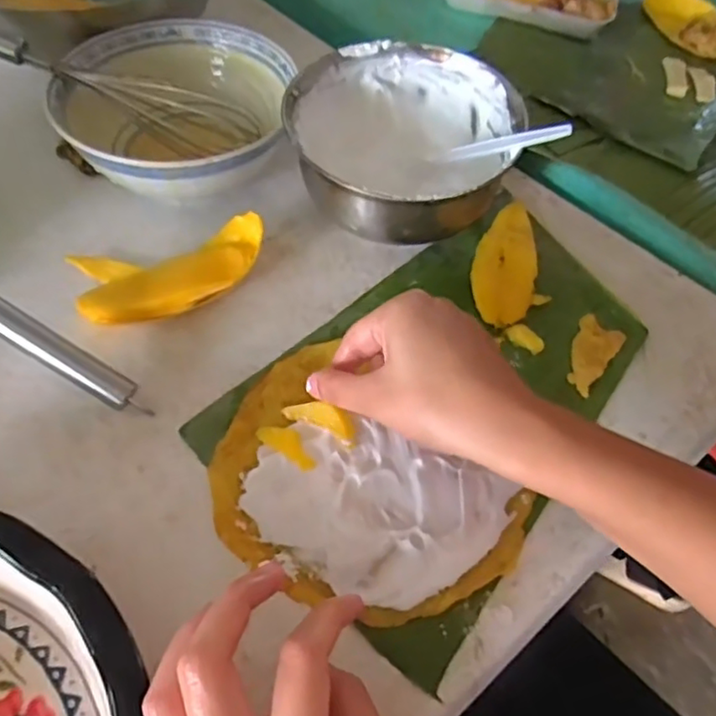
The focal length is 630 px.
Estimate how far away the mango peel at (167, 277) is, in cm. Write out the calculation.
Edge pixels: (77, 298), (258, 253)
Real size ≈ 12.3 cm
Apparent size = √((258 − 77)² + (298 − 253)²) = 187 px
Depth = focal length × real size ÷ apparent size = 630 × 12.3 ÷ 187 = 41.4 cm
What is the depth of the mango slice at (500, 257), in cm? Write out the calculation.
Edge pixels: (519, 202), (492, 325)
Real size ≈ 8.8 cm
Apparent size = √((519 − 492)² + (325 − 202)²) = 126 px
Depth = focal length × real size ÷ apparent size = 630 × 8.8 ÷ 126 = 44.0 cm
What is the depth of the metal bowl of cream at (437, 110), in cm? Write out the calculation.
Edge pixels: (282, 122), (528, 122)
Real size ≈ 17.5 cm
Apparent size = 528 − 282 = 246 px
Depth = focal length × real size ÷ apparent size = 630 × 17.5 ÷ 246 = 44.8 cm
